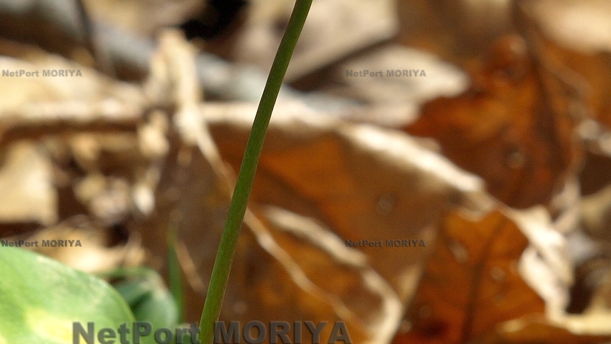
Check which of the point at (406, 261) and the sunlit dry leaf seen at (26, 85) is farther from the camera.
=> The sunlit dry leaf seen at (26, 85)
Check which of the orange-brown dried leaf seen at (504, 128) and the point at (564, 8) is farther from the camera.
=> The point at (564, 8)
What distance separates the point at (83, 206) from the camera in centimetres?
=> 24.9 centimetres
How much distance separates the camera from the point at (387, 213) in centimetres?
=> 21.7 centimetres
